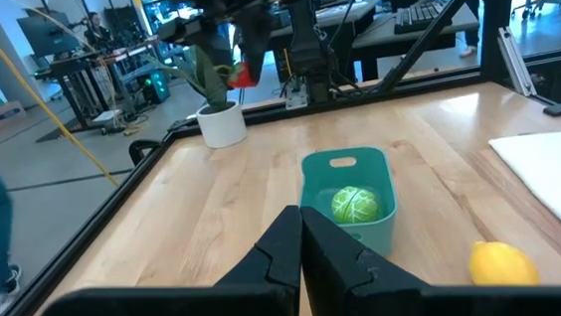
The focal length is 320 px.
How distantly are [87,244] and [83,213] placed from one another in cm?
233.8

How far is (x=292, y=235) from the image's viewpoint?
8.2cm

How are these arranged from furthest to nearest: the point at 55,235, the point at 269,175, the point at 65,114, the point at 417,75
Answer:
the point at 65,114
the point at 55,235
the point at 417,75
the point at 269,175

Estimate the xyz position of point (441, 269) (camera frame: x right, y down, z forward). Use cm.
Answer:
(14.9, 10.4, 29.7)

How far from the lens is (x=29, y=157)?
393.6 cm

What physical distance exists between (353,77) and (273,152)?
57.5 cm

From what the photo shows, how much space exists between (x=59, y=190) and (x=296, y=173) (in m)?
3.135

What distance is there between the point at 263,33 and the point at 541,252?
0.351m

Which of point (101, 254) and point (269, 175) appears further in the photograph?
point (269, 175)

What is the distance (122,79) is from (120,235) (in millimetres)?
4488

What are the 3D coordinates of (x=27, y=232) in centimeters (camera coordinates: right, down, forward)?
(-189.6, 55.5, 233.0)

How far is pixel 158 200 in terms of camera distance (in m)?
0.529

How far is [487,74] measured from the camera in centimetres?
68.3

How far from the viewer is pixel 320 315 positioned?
0.262ft

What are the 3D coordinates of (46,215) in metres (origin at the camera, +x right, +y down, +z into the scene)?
(-1.882, 0.460, 2.510)

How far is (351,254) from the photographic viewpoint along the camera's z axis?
0.070 m

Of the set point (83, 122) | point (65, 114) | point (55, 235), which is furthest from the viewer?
point (65, 114)

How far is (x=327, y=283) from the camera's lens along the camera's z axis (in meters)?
0.073

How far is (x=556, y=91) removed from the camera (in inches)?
27.39

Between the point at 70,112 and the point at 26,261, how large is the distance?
321.5 centimetres

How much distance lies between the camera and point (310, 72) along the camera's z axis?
2.348 ft

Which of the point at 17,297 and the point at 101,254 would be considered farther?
the point at 101,254
